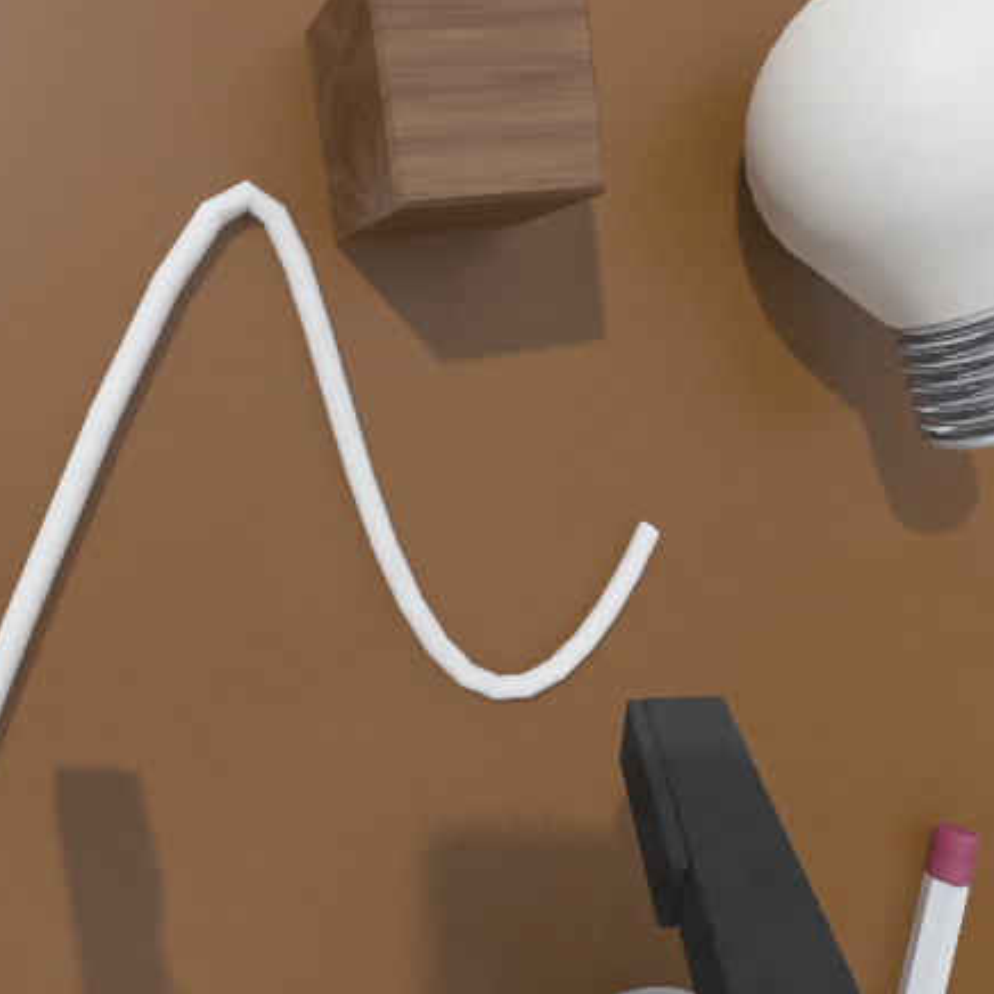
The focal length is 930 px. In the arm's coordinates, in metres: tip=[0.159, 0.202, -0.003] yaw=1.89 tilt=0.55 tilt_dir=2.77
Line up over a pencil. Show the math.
Pencil: pixel (931, 947)
Where the gripper would land: (212, 620)
Gap right in the picture ≈ 0.166 m
Gap up in the picture ≈ -0.096 m
Picture right, in the arm's axes = (cos(yaw), sin(yaw)) = (cos(1.89), sin(1.89)) = (-0.314, 0.949)
Picture up, in the arm's axes = (-sin(yaw), cos(yaw)) = (-0.949, -0.314)
Move = gap right × picture right + gap up × picture up = 0.166 × (-0.314, 0.949) + (-0.096) × (-0.949, -0.314) = (0.039, 0.188) m
Goal = tip + move = (0.159, 0.202) + (0.039, 0.188) = (0.198, 0.390) m
Distance to move = √(0.039² + 0.188²) = 0.192 m
Lined up to begin with (within 0.02 m)? 0.192 ≥ 0.02, so no
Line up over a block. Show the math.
Block: pixel (454, 92)
Where the gripper would land: (212, 620)
Gap right in the picture ≈ 0.032 m
Gap up in the picture ≈ 0.081 m
Picture right, in the arm's axes = (cos(yaw), sin(yaw)) = (cos(1.89), sin(1.89)) = (-0.314, 0.949)
Picture up, in the arm's axes = (-sin(yaw), cos(yaw)) = (-0.949, -0.314)
Move = gap right × picture right + gap up × picture up = 0.032 × (-0.314, 0.949) + 0.081 × (-0.949, -0.314) = (-0.087, 0.005) m
Goal = tip + move = (0.159, 0.202) + (-0.087, 0.005) = (0.072, 0.207) m
Distance to move = √((-0.087)² + 0.005²) = 0.087 m
Lined up to begin with (within 0.02 m)? 0.087 ≥ 0.02, so no
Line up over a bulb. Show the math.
Bulb: pixel (929, 169)
Where the gripper would land: (212, 620)
Gap right in the picture ≈ 0.106 m
Gap up in the picture ≈ 0.073 m
Picture right, in the arm's axes = (cos(yaw), sin(yaw)) = (cos(1.89), sin(1.89)) = (-0.314, 0.949)
Picture up, in the arm's axes = (-sin(yaw), cos(yaw)) = (-0.949, -0.314)
Move = gap right × picture right + gap up × picture up = 0.106 × (-0.314, 0.949) + 0.073 × (-0.949, -0.314) = (-0.103, 0.078) m
Goal = tip + move = (0.159, 0.202) + (-0.103, 0.078) = (0.056, 0.280) m
Distance to move = √((-0.103)² + 0.078²) = 0.129 m
Lined up to begin with (within 0.02 m)? 0.129 ≥ 0.02, so no
